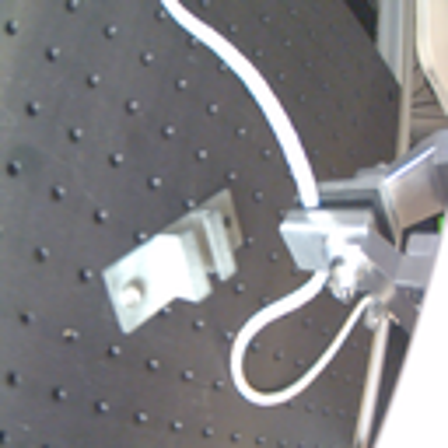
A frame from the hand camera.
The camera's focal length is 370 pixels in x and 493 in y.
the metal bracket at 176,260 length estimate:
86 millimeters
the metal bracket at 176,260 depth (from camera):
193 millimeters
